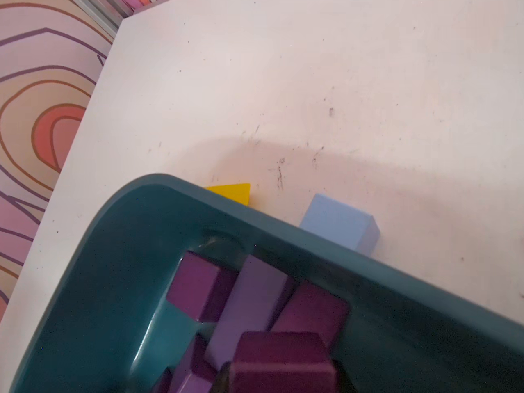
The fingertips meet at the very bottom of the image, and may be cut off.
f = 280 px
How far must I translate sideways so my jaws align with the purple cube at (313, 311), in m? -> right by 0.016 metres
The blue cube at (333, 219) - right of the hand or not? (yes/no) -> yes
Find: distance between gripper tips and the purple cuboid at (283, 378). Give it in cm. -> approx. 2.9 centimetres
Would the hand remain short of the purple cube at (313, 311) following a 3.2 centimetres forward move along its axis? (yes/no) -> yes
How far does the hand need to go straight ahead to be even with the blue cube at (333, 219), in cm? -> approx. 5.9 centimetres
